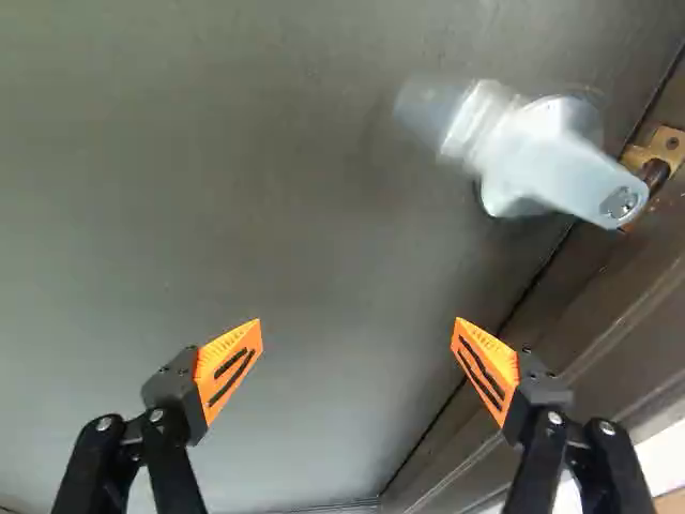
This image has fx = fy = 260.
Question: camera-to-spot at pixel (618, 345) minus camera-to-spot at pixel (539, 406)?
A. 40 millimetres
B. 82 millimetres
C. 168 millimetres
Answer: B

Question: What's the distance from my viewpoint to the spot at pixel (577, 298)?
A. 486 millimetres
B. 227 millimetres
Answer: B

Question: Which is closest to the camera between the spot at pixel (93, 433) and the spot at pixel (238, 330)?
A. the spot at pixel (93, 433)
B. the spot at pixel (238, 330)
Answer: A

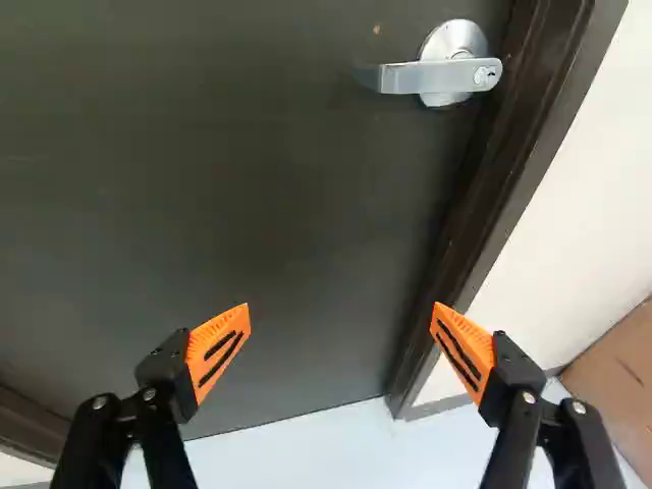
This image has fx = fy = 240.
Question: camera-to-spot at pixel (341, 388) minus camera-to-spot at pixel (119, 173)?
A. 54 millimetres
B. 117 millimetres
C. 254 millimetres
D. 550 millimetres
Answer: D

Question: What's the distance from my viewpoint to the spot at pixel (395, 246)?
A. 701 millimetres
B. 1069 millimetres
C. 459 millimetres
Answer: C

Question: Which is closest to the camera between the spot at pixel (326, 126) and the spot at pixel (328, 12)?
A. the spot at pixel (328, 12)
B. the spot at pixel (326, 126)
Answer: A

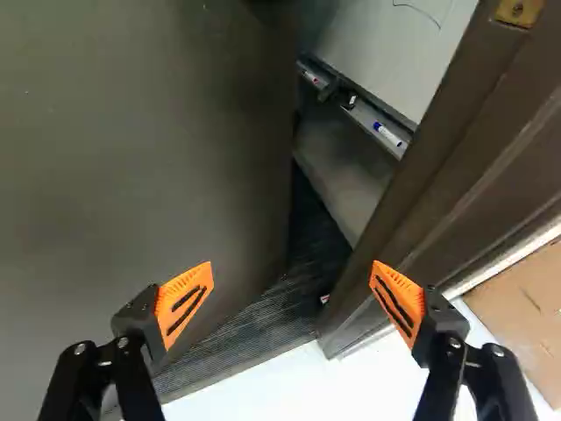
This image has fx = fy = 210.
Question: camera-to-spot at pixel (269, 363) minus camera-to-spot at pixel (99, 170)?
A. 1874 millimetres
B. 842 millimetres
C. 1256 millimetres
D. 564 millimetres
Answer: D

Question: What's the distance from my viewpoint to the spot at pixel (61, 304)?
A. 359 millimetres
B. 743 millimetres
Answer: A

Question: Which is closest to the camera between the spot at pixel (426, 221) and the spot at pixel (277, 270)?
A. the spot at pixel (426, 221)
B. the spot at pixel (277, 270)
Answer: A

